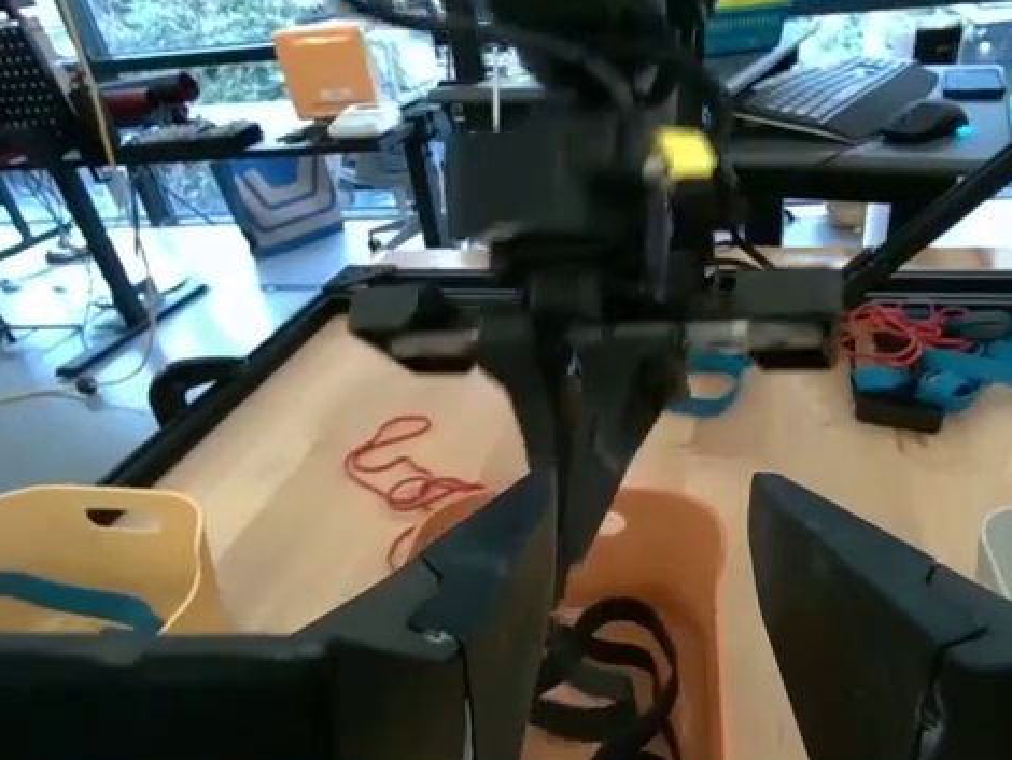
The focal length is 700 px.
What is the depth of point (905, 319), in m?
0.560
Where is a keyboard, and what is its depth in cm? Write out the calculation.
Pixel: (201, 138)
Edges: (128, 141), (259, 141)
Size in pixels = 259 − 128 = 131 px
Physical size ≈ 38.2 cm
Distance from the camera = focal length × physical size / size in pixels = 700 × 38.2 / 131 = 204.1 cm
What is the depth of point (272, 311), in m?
2.843
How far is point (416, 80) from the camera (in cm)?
217.0
